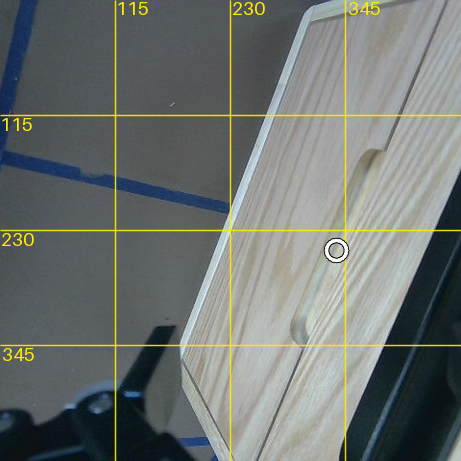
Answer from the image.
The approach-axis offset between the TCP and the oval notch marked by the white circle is 4.0 inches.
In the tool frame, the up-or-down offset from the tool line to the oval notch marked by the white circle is 0.2 inches up.
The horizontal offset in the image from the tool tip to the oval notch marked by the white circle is 0.7 inches right.
